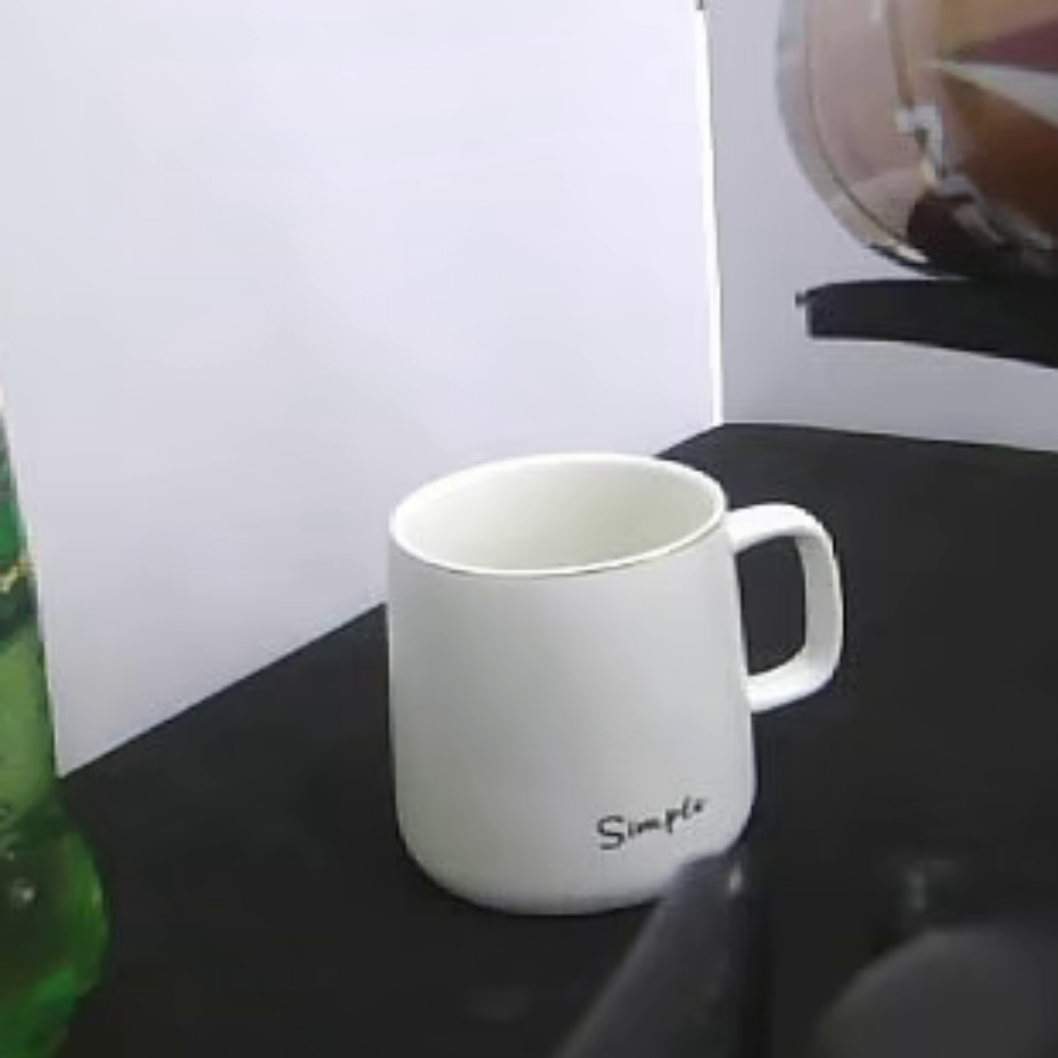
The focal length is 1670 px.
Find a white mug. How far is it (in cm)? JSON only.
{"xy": [581, 670], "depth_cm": 38.7}
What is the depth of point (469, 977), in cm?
38.1
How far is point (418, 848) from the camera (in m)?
0.420
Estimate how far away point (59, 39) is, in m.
0.449
